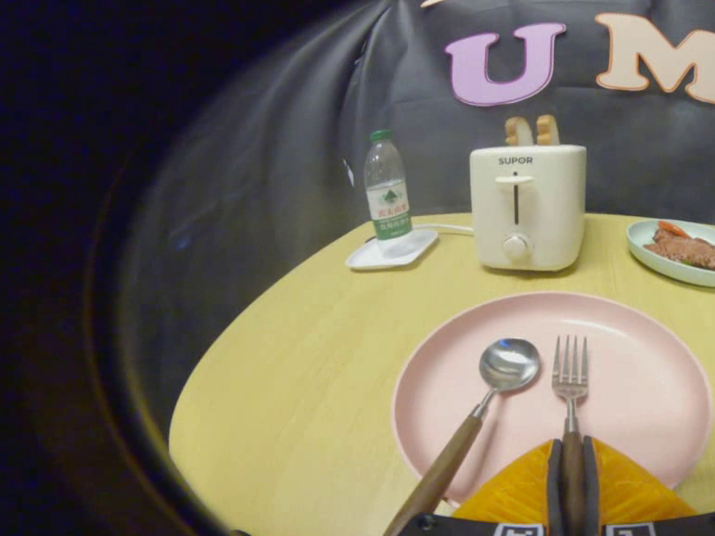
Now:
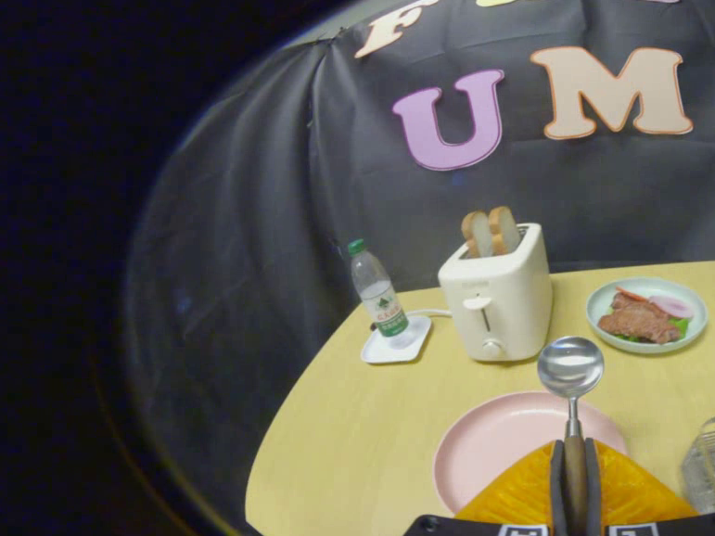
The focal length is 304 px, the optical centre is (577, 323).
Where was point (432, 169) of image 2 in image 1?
[471, 103]
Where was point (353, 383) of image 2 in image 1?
[329, 292]
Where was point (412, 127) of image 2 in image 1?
[460, 65]
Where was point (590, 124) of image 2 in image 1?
[643, 81]
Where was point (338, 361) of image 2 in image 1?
[320, 270]
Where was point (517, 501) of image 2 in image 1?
on the gripper
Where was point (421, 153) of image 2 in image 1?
[463, 88]
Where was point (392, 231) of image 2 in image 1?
[415, 160]
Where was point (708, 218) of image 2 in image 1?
out of view
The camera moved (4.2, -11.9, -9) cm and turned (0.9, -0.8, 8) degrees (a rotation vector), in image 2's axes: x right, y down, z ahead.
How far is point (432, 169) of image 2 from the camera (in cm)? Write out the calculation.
In image 1: (471, 103)
Lens distortion: too large to triangulate
Depth ≈ 60.1 cm
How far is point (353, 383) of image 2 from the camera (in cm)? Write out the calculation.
In image 1: (329, 292)
Lens distortion: too large to triangulate
Depth ≈ 42.2 cm
